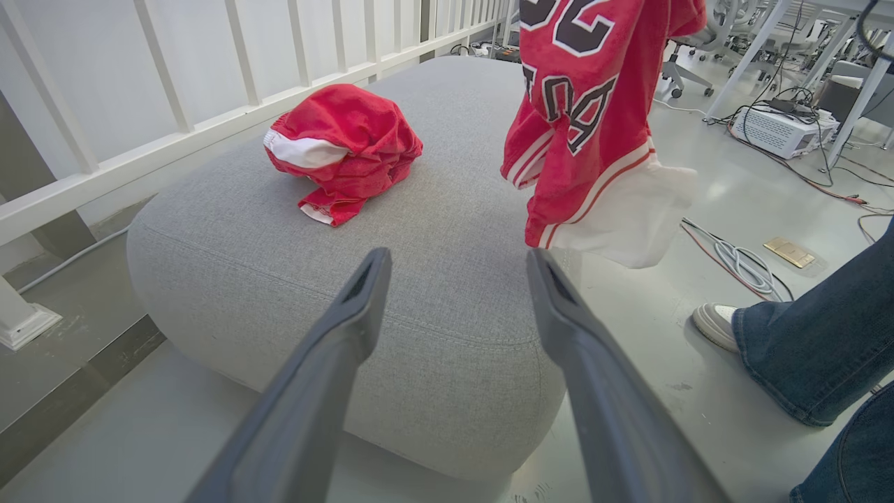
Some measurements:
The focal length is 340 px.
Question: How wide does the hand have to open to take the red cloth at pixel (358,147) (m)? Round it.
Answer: Approx. 0.11 m.

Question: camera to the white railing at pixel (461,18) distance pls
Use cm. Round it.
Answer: Approx. 197 cm.

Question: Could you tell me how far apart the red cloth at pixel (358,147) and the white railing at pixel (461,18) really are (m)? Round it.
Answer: Approx. 2.05 m.

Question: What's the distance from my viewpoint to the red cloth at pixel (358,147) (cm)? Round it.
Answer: Approx. 33 cm.

